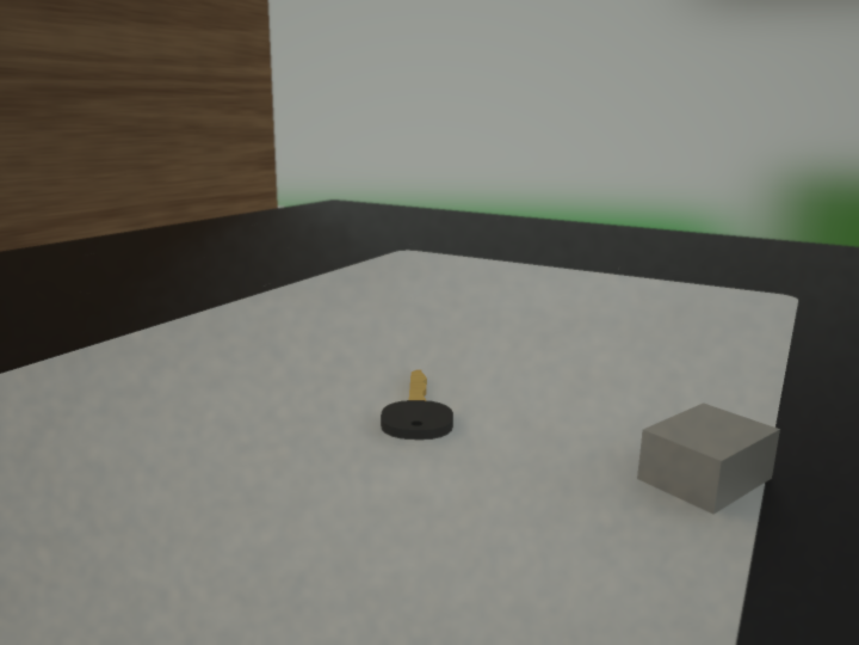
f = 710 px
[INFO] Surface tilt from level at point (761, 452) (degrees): 90
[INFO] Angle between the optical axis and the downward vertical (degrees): 73
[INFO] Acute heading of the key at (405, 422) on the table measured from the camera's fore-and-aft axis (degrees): 0
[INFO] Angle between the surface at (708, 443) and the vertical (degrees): 90
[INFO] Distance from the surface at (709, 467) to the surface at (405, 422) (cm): 9.7
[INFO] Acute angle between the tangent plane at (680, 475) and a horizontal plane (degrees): 90
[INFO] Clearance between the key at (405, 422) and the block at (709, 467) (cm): 6.3
